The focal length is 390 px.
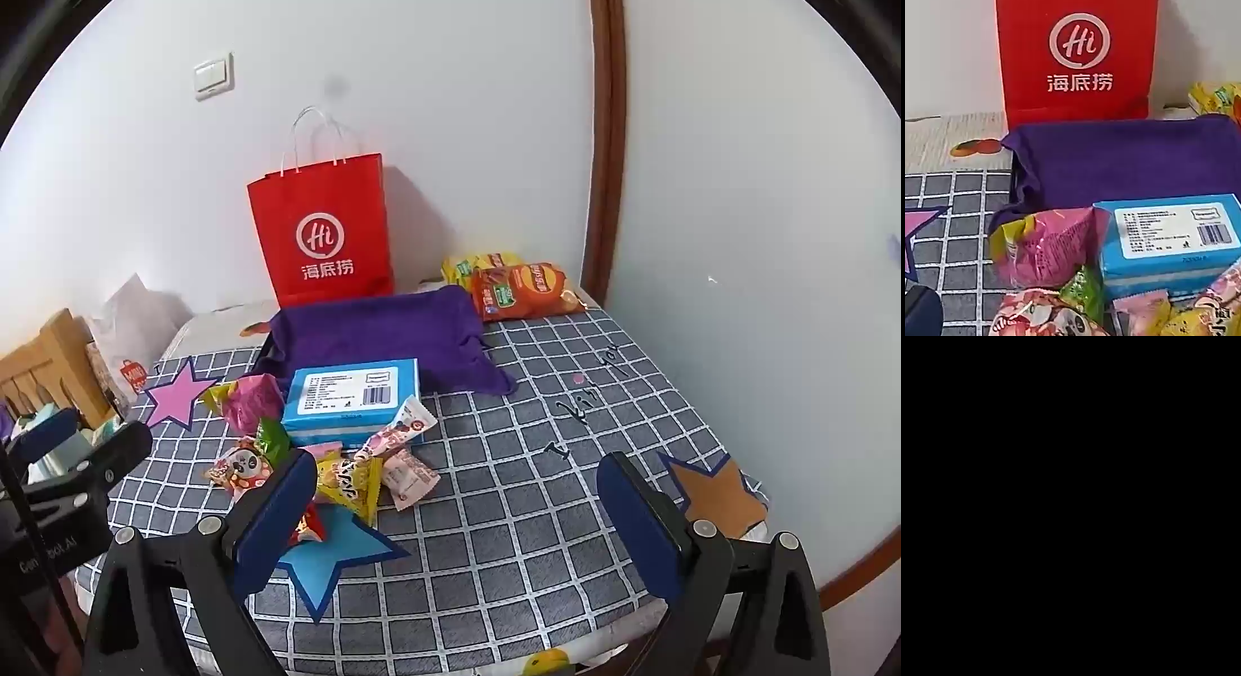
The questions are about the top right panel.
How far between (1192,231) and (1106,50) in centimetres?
30.2

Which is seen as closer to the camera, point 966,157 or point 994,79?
point 966,157

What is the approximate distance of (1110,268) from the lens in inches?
13.05

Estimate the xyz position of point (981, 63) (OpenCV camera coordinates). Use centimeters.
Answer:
(-16.0, -18.0, 65.0)

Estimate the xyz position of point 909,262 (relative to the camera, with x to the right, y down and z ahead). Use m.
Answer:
(-0.183, 0.103, 0.401)

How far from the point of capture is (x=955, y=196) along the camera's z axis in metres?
0.491

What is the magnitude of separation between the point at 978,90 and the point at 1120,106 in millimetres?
257

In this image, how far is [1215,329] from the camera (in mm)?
273

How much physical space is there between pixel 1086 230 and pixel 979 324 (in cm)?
13.6

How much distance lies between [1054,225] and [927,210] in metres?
0.224

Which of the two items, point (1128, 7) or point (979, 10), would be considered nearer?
point (1128, 7)

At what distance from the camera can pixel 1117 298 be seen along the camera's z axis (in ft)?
1.143

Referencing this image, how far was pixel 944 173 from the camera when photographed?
0.527 m

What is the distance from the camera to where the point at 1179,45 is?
68.0cm

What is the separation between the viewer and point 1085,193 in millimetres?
495

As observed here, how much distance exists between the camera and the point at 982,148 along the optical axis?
595 millimetres

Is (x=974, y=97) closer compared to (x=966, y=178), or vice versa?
(x=966, y=178)

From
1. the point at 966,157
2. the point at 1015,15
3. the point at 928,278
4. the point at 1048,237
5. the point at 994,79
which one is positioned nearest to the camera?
the point at 1048,237

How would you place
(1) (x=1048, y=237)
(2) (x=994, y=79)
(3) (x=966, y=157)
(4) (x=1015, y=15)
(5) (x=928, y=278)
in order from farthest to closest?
(2) (x=994, y=79) → (3) (x=966, y=157) → (4) (x=1015, y=15) → (5) (x=928, y=278) → (1) (x=1048, y=237)

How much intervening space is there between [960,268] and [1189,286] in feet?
0.770

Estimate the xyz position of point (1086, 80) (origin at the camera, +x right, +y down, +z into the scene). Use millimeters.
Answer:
(18, -129, 570)

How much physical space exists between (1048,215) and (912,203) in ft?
0.786

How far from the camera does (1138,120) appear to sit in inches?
22.99
